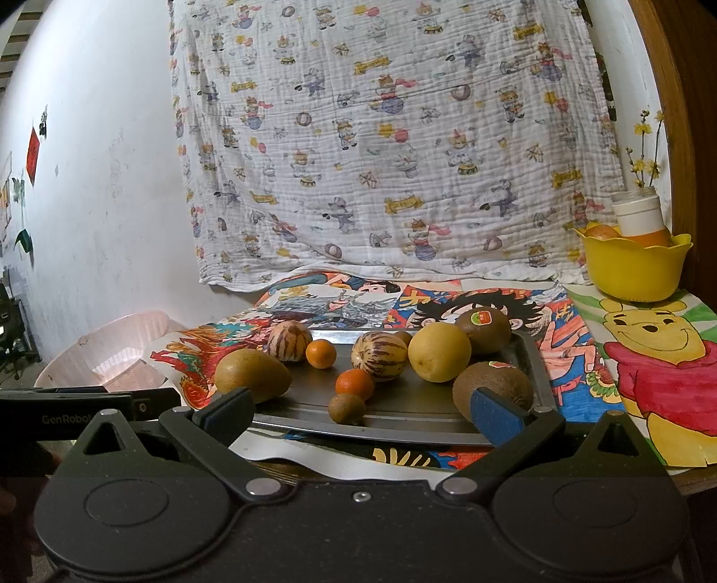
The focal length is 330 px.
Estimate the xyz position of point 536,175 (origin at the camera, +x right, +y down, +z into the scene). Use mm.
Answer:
(300, -232, 489)

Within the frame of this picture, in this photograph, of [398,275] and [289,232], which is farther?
[289,232]

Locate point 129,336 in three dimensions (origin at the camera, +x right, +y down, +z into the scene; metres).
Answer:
(-0.854, 0.099, 1.011)

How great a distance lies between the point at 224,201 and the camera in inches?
28.62

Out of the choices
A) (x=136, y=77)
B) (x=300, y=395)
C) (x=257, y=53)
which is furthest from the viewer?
(x=136, y=77)

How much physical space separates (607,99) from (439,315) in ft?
1.72

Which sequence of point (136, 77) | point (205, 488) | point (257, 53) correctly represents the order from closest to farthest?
1. point (205, 488)
2. point (257, 53)
3. point (136, 77)

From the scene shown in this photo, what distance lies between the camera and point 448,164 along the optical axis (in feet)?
1.77

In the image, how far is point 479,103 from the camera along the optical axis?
47.9 centimetres

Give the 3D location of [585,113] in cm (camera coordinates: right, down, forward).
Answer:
(39.5, -34.6, 41.8)

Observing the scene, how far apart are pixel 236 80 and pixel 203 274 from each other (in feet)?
1.69

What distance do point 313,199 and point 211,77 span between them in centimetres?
45.6

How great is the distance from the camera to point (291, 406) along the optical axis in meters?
0.30

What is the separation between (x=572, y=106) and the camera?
0.42 metres

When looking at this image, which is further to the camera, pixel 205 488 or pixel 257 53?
pixel 257 53

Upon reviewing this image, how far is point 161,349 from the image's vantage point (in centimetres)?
36.0

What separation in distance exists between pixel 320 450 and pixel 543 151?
21.99 inches

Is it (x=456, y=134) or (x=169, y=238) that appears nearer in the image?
(x=456, y=134)

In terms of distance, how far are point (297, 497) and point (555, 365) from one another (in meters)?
0.29

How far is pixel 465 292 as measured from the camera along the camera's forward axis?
0.52m

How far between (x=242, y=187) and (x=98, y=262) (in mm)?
886

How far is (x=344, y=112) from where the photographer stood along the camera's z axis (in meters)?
0.56

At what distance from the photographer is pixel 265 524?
0.05 meters
